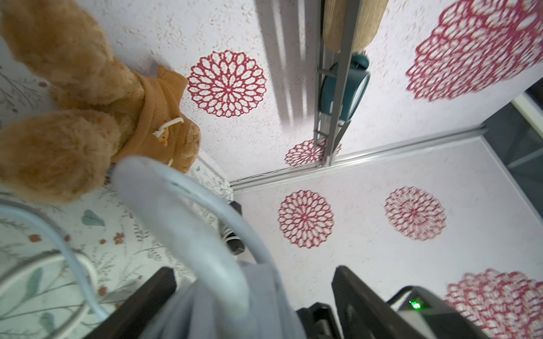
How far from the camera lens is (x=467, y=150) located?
0.698 m

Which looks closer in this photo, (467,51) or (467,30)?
(467,30)

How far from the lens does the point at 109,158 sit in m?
0.180

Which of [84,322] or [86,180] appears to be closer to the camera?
[86,180]

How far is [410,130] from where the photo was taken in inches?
26.16

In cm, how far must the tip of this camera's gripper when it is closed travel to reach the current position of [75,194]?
16.0

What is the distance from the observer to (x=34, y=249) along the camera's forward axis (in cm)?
18.0

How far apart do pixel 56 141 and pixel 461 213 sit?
982mm

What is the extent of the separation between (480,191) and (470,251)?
19.9 cm

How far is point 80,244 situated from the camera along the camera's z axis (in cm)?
21.7

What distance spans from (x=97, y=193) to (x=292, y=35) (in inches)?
15.04

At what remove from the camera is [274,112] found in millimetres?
504

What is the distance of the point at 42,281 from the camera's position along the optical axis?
180mm

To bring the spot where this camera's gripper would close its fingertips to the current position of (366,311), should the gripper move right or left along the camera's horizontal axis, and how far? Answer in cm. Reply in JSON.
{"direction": "right", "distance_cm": 4.0}

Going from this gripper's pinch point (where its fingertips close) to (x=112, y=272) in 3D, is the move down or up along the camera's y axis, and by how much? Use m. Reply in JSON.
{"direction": "down", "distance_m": 0.075}

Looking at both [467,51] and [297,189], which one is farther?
[297,189]

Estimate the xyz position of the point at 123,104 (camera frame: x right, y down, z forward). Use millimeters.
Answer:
(-167, -75, 237)

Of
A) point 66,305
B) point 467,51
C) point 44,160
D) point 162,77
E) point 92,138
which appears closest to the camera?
point 44,160

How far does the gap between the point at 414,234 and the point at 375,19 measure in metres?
0.698

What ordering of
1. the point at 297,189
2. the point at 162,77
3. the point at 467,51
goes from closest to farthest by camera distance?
the point at 162,77 → the point at 467,51 → the point at 297,189

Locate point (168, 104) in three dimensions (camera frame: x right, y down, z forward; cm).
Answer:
(-14.6, -9.7, 31.2)

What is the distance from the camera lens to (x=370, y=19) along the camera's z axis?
0.200 metres

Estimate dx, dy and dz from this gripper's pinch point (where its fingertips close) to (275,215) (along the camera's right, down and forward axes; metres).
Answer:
(0.071, 0.131, 0.680)

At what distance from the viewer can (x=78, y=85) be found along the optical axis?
0.179 metres

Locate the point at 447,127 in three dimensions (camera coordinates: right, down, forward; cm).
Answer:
(67.4, -13.5, 67.3)

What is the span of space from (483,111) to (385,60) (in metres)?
0.504

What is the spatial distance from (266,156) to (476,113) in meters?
0.695
